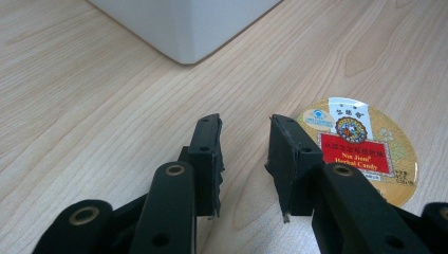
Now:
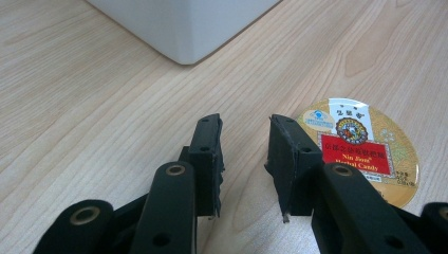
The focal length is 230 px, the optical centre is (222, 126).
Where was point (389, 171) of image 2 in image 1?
[388, 170]
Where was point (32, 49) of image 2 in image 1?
[34, 48]
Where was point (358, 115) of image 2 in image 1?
[358, 115]
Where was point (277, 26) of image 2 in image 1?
[277, 27]
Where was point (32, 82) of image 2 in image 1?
[34, 81]
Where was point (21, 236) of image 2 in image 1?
[23, 233]
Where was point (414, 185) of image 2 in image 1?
[413, 184]
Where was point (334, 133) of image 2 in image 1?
[333, 132]
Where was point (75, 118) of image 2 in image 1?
[77, 116]
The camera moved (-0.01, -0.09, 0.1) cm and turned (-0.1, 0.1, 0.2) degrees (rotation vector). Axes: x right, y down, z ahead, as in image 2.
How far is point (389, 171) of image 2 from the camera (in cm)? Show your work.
In image 1: (388, 170)
Lens distortion: small
Corrected for the turn = (388, 170) rotated by (0.1, -0.1, -0.2) degrees = (387, 169)
Disparity in x = 387 - 389 = -2 px, too small to triangulate
Depth ~ 11.9 cm
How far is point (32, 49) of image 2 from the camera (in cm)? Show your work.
In image 1: (34, 48)
Lens distortion: small
Corrected for the turn = (34, 48) rotated by (0.1, -0.1, -0.2) degrees = (33, 48)
Disparity in x = 33 - 32 = 1 px, too small to triangulate
Depth ~ 18.0 cm
